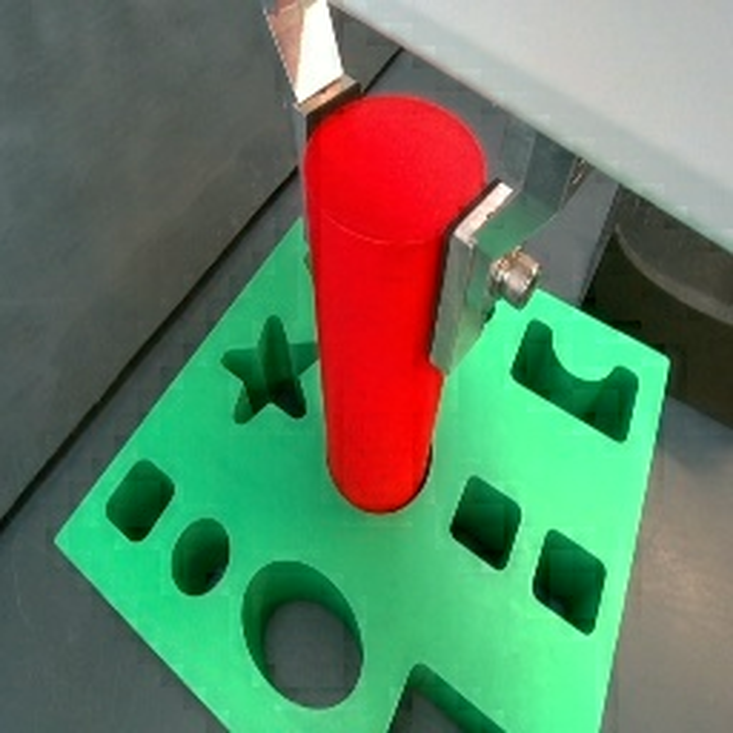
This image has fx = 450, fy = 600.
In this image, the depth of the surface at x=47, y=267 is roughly 275 mm.
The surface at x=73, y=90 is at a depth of 278 mm.
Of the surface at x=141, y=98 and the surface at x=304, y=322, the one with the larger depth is the surface at x=141, y=98.
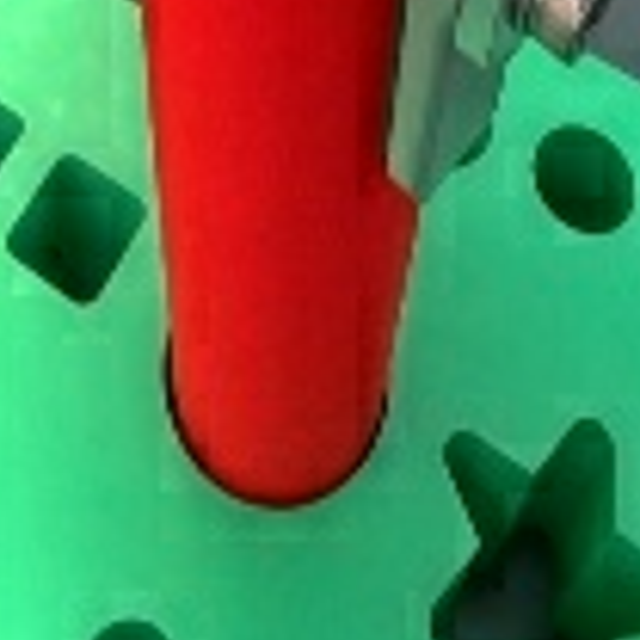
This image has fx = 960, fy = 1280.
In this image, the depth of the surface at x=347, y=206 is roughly 147 mm.
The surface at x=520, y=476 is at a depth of 225 mm.
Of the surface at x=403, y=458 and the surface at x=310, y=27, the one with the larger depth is the surface at x=403, y=458.
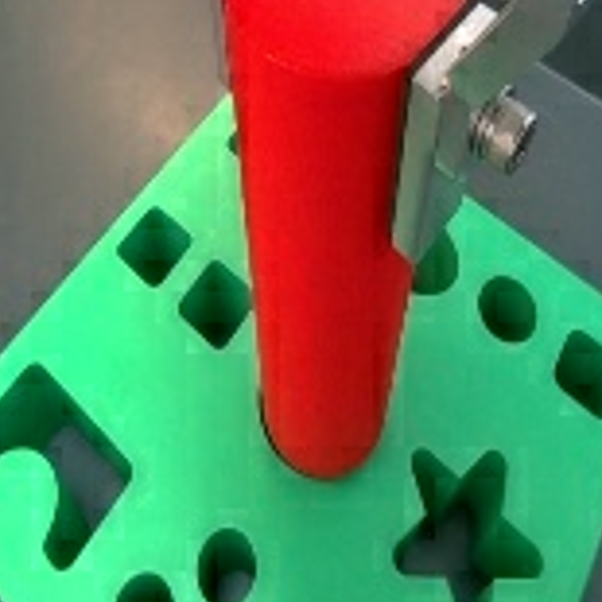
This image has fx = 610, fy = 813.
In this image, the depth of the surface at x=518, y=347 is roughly 267 mm.
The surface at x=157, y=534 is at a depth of 232 mm.
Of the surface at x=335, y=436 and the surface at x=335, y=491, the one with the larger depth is the surface at x=335, y=491.
